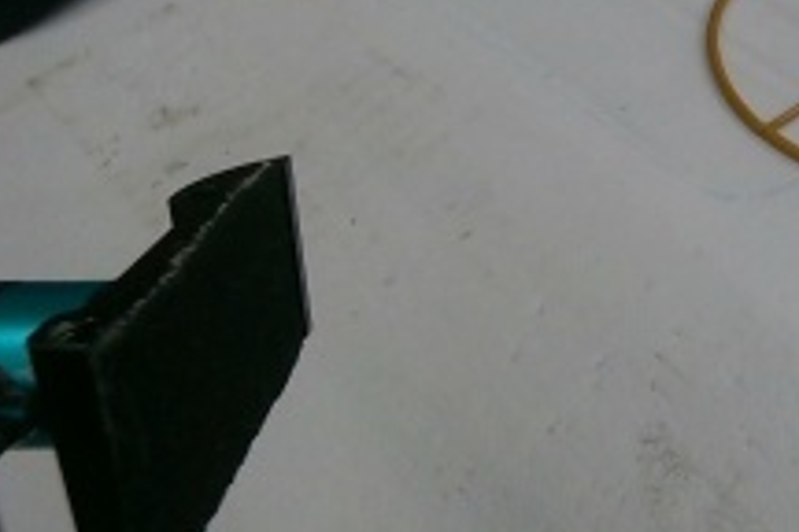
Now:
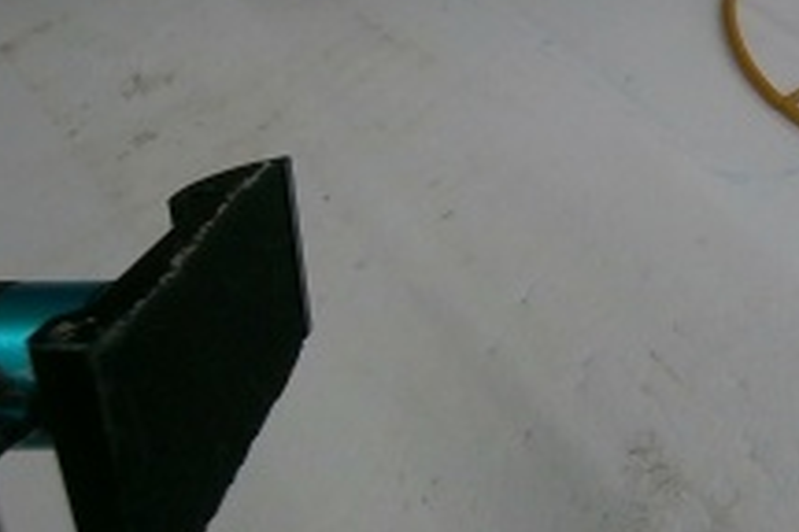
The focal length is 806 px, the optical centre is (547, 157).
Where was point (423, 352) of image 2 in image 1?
[452, 359]
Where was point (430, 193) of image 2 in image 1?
[449, 215]
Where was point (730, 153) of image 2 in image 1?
[719, 175]
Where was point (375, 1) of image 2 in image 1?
[386, 38]
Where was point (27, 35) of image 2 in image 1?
[53, 70]
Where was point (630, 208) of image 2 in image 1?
[632, 226]
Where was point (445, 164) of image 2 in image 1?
[461, 188]
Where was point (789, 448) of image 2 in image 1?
[782, 435]
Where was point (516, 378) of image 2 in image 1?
[537, 380]
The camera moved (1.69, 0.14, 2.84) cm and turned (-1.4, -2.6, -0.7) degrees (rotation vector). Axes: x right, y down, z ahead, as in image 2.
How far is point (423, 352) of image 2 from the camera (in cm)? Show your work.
Match in image 1: (452, 359)
Lens distortion: small
With the camera's turn undone = (452, 359) rotated by (1.4, 2.6, 0.7) degrees = (487, 336)
Shift in x = 487 - 423 = 64 px
Pixels from centre = 487 - 547 = -60 px
Depth = (focal length × move right - pixels from centre × move ahead) / shift = (806 × 1.69 - (-60) × 2.84) / 64 = (1362.14 - (-170.4)) / 64 = 1532.54 / 64 = 23.9 cm
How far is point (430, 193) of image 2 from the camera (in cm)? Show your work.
Match in image 1: (449, 215)
Lens distortion: small
With the camera's turn undone = (449, 215) rotated by (1.4, 2.6, 0.7) degrees = (485, 194)
Shift in x = 485 - 430 = 55 px
Pixels from centre = 485 - 547 = -62 px
Depth = (focal length × move right - pixels from centre × move ahead) / shift = (806 × 1.69 - (-62) × 2.84) / 55 = (1362.14 - (-176.08)) / 55 = 1538.22 / 55 = 28.0 cm
